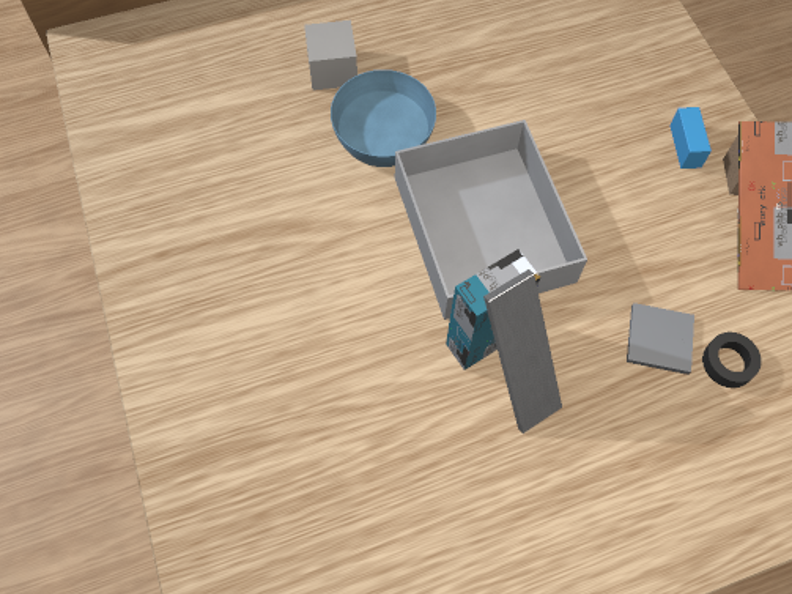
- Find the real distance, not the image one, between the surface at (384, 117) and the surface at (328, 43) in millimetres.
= 107
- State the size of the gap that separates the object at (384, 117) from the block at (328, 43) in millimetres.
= 13
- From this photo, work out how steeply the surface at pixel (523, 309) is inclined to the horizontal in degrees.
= 62
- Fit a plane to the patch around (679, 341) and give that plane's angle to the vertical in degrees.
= 90
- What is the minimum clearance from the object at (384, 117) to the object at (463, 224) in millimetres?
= 6
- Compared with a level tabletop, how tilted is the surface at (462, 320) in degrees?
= 90
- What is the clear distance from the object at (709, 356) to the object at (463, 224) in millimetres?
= 145
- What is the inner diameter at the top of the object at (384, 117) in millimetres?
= 117
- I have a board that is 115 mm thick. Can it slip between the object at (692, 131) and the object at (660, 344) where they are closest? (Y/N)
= Y
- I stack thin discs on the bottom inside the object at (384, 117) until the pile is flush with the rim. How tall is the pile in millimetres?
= 30
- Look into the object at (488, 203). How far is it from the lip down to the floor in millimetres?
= 53
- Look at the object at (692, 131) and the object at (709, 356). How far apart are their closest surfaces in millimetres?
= 206
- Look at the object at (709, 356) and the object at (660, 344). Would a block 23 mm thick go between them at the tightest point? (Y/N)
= N
